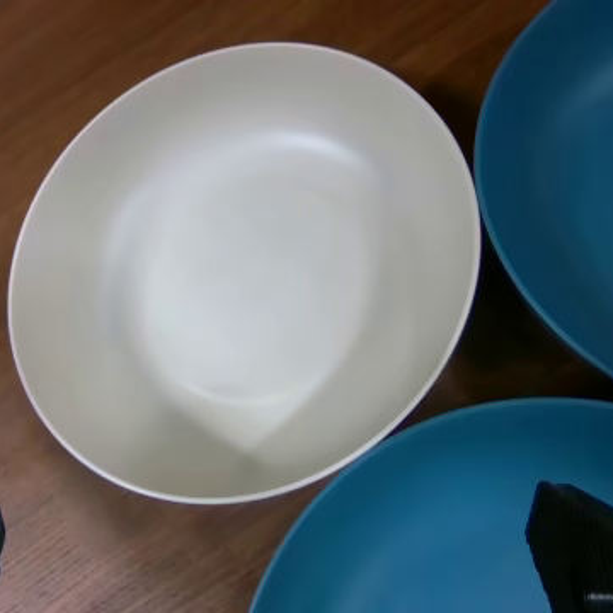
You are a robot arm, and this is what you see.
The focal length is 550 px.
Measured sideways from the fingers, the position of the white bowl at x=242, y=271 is 0.02 meters left.
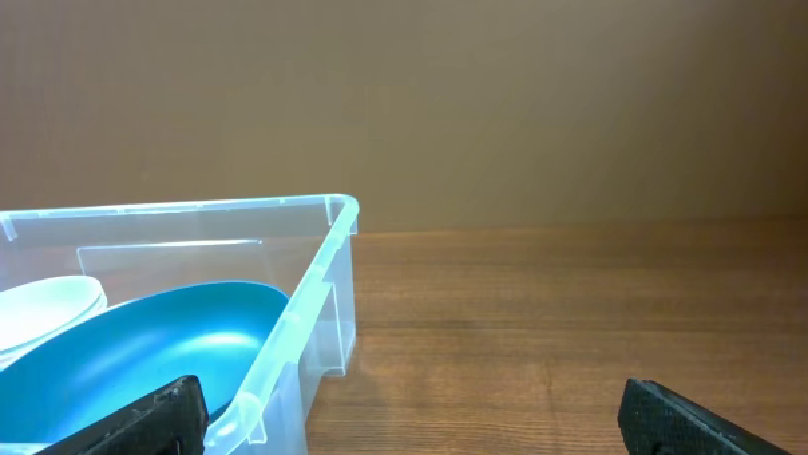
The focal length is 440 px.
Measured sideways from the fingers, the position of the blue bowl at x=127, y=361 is 0.24 meters left.
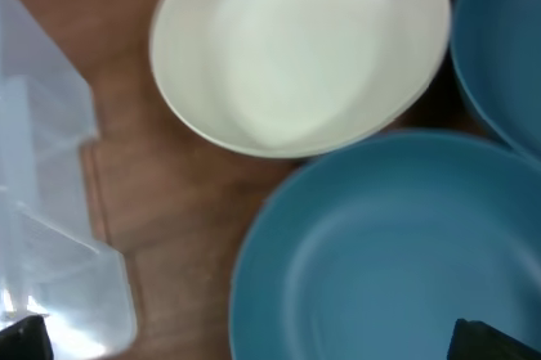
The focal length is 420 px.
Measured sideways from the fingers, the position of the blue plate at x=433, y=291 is 0.10 meters right.
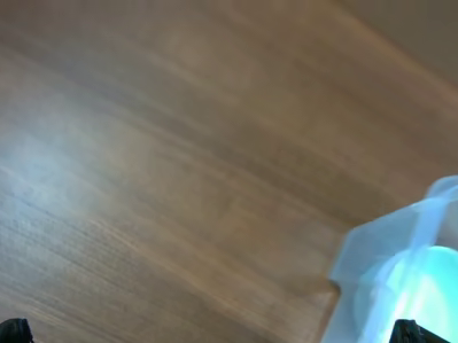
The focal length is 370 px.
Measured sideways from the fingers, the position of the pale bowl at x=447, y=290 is 0.23 meters right.
